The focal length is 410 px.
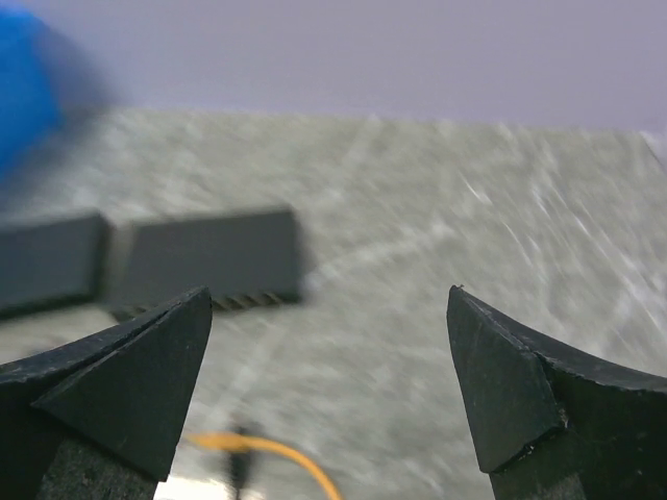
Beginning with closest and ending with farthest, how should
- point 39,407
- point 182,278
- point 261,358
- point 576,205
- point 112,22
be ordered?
point 39,407, point 261,358, point 182,278, point 576,205, point 112,22

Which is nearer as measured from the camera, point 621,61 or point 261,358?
point 261,358

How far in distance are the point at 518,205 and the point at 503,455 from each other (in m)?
0.373

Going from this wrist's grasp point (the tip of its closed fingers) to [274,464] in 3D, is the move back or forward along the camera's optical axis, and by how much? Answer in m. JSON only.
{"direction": "forward", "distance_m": 0.123}

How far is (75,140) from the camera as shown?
1.716ft

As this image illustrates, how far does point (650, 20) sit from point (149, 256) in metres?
0.550

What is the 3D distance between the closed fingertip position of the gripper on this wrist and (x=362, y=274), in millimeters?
225

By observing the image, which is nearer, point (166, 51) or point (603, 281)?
point (603, 281)

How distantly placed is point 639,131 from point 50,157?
2.400 feet

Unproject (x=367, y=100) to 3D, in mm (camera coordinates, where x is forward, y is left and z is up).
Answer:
(526, -33, 189)

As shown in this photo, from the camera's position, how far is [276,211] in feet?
1.278

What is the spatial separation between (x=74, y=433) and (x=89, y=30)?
0.586 meters

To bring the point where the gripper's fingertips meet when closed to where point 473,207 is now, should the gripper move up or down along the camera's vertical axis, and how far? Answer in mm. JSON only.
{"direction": "up", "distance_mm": 60}

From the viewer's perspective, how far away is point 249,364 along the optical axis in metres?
0.319

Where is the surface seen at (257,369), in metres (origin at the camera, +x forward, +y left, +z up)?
(0.316, 0.065, -0.094)

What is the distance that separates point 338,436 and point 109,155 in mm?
431

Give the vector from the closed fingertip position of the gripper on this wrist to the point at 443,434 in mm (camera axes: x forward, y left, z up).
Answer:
(133, -76, -111)

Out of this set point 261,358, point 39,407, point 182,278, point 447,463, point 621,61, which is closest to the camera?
point 39,407

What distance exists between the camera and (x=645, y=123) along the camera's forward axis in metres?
0.503

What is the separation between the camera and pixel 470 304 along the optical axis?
0.402 ft

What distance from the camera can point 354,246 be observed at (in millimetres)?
395

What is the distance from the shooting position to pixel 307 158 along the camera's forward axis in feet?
1.586

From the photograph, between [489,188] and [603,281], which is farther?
[489,188]

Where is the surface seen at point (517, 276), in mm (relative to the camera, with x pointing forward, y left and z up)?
(367, -158, -26)

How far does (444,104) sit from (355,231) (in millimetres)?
230

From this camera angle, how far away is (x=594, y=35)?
437 millimetres

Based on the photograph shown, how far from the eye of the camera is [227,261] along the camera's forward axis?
13.89 inches
